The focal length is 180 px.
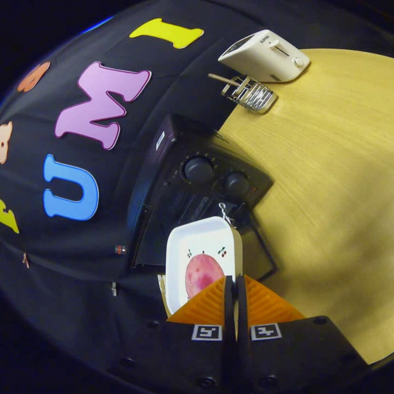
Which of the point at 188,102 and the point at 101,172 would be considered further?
the point at 101,172

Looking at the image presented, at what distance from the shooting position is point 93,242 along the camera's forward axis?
817mm

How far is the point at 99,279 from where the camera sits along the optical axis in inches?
35.79

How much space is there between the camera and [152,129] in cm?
58.6

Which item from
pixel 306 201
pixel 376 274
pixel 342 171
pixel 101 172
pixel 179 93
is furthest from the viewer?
pixel 101 172

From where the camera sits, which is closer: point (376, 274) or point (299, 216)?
point (376, 274)

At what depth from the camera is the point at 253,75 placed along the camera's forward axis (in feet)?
1.121

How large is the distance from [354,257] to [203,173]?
0.223 m

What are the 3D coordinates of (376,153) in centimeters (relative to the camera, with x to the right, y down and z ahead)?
(22.0, -6.9, 13.3)

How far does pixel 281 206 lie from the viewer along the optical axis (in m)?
0.265

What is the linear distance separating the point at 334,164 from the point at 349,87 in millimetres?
191

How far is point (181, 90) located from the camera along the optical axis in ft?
1.705

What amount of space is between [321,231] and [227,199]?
14.9 centimetres

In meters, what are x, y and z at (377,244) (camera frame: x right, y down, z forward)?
(0.198, 0.062, 0.116)

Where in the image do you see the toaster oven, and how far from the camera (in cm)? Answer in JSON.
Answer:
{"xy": [199, 191], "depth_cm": 25.2}

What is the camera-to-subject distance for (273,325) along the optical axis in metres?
0.057

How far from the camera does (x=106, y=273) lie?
0.946 metres

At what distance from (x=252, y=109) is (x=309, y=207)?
1.012 feet
